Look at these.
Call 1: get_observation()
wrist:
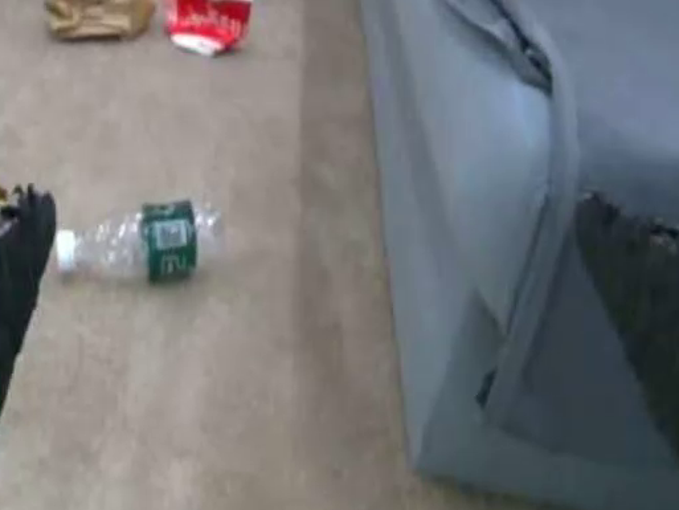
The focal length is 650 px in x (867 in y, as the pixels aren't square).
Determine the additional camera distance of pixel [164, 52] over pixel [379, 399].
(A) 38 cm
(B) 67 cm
(A) 38 cm
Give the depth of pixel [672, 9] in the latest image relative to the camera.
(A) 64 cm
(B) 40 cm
(A) 64 cm
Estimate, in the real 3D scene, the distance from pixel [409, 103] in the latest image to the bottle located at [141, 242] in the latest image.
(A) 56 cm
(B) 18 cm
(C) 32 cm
(C) 32 cm
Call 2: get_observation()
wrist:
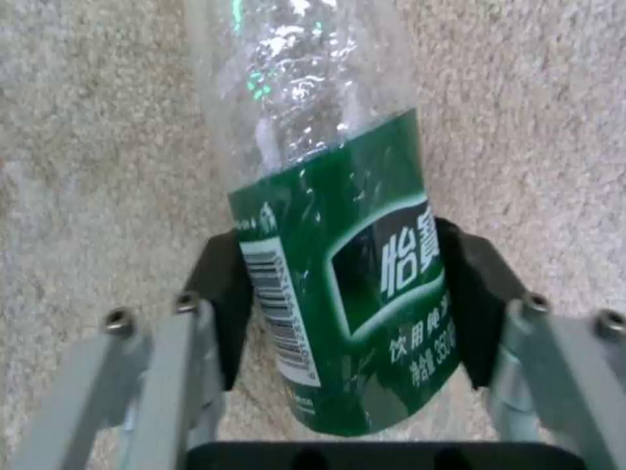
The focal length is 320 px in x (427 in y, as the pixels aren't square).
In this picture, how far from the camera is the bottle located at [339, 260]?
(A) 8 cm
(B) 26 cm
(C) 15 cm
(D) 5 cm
(A) 8 cm
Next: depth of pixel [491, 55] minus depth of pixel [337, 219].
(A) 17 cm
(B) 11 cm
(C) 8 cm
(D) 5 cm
(D) 5 cm
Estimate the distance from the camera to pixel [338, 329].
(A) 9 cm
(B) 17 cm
(A) 9 cm
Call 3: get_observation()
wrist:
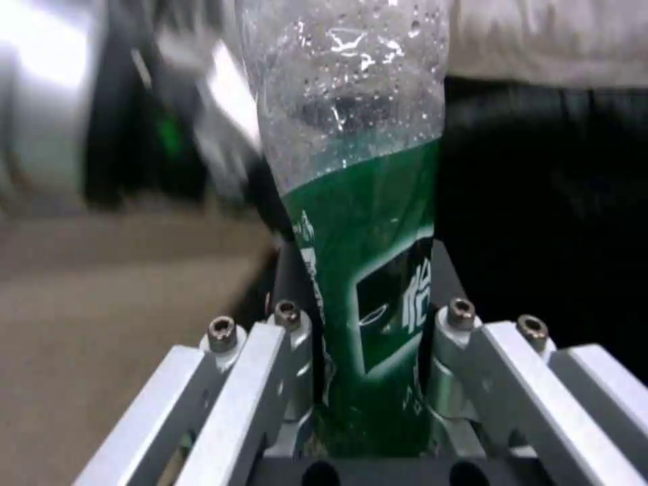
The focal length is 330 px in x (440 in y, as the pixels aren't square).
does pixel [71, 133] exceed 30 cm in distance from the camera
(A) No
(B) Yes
(A) No
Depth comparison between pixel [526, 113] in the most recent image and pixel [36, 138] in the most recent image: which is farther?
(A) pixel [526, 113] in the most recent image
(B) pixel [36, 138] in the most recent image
(A) pixel [526, 113] in the most recent image
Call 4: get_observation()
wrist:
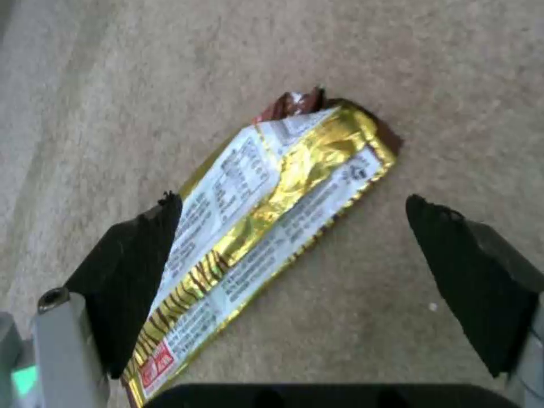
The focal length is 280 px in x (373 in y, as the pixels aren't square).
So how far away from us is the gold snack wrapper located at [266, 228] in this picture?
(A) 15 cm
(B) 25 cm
(A) 15 cm
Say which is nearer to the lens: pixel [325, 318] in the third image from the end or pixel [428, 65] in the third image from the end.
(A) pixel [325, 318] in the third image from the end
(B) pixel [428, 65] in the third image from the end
(A) pixel [325, 318] in the third image from the end
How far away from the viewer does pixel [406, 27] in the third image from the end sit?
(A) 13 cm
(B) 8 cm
(A) 13 cm
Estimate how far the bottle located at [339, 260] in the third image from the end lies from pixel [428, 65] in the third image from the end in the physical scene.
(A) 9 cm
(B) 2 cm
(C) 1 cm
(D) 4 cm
(A) 9 cm
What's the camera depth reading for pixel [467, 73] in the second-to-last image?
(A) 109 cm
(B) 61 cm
(B) 61 cm
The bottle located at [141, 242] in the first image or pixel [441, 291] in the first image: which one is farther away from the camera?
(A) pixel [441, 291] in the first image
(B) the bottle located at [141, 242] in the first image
(B) the bottle located at [141, 242] in the first image
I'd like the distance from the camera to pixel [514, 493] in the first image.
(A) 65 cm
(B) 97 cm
(A) 65 cm
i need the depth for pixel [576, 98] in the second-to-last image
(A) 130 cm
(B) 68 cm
(B) 68 cm
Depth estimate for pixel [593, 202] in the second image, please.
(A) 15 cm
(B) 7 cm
(A) 15 cm
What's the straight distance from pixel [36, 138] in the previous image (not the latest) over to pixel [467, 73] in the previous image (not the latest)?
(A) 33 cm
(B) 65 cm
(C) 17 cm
(B) 65 cm
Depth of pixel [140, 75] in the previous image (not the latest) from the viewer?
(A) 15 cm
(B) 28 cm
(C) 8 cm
(A) 15 cm
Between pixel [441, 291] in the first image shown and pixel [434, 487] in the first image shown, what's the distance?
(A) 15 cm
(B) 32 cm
(A) 15 cm
